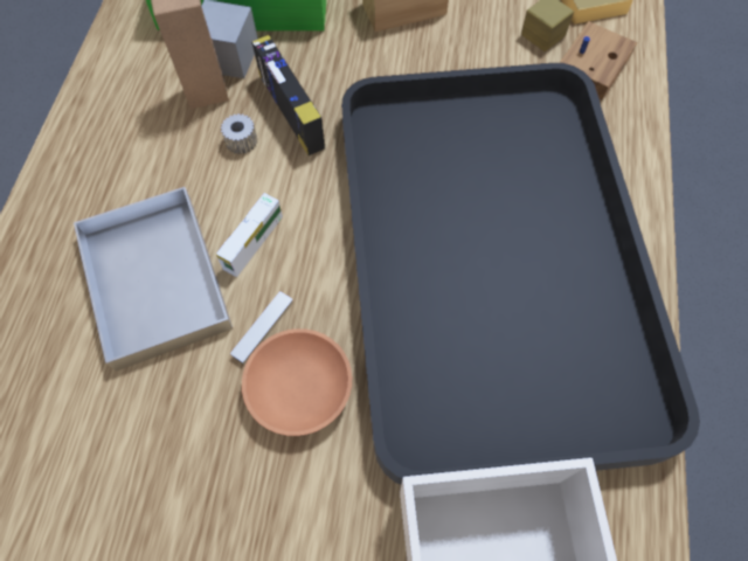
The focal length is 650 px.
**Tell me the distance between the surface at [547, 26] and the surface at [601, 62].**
Approx. 2.5 inches.

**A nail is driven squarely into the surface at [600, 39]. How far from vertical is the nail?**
Approx. 0°.

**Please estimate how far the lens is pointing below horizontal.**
Approx. 64°.

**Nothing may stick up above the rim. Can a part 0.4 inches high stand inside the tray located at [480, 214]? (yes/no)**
Yes.

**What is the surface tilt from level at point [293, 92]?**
Approx. 1°.

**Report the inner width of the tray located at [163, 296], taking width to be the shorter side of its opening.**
Approx. 3.7 inches.

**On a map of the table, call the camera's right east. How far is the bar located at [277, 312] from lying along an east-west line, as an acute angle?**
Approx. 56°.

